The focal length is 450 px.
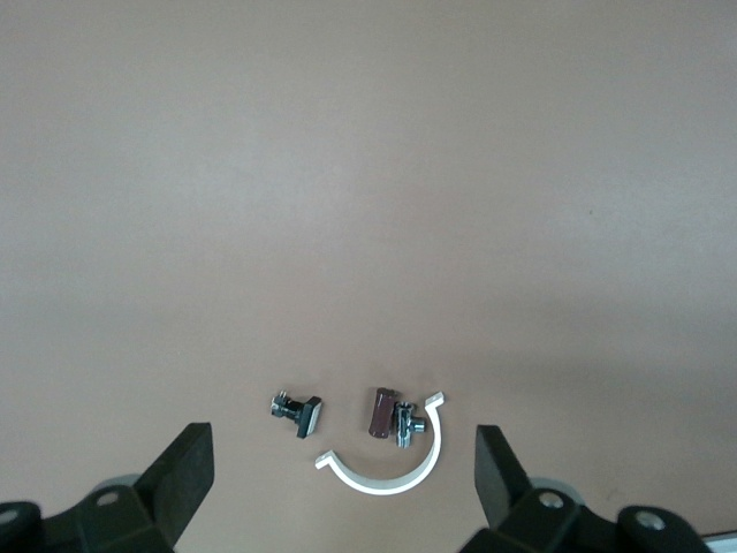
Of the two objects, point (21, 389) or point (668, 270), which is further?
point (21, 389)

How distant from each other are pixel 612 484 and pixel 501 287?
0.311m

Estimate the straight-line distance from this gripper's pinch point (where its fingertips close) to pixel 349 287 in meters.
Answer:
0.439

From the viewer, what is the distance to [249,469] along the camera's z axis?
638 millimetres

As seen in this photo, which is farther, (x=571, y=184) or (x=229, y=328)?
(x=229, y=328)

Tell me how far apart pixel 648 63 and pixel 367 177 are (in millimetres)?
372

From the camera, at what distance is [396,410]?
597 mm

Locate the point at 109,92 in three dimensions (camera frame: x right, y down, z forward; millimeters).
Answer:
(-353, -254, 595)

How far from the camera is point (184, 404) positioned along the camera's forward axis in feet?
2.082

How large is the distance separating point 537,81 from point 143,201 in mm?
541

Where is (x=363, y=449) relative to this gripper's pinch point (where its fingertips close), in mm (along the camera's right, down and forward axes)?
(-2, 173, 458)

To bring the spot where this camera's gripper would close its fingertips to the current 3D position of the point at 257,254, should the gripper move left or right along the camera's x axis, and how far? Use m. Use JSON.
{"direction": "left", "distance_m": 0.145}

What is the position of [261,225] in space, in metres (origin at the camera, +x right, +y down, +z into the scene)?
(-0.148, -0.075, 0.599)

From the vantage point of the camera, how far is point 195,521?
2.143ft

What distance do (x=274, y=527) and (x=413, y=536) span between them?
0.202 m

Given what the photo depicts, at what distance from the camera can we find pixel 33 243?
0.626 meters

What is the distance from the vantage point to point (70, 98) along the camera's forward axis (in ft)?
1.969

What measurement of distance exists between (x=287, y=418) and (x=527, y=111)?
20.43 inches

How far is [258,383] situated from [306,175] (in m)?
0.293

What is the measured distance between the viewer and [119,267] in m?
0.620

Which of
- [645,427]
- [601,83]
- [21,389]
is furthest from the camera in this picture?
[21,389]

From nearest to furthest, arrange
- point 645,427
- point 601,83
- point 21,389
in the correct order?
point 601,83, point 645,427, point 21,389

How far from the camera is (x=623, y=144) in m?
0.554

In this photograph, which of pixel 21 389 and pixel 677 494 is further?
pixel 21 389

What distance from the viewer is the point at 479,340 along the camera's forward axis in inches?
23.38

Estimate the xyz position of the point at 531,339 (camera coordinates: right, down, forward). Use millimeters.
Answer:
(211, 76, 589)

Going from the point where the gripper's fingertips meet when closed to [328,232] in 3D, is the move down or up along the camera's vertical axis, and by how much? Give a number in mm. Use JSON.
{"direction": "up", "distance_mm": 128}
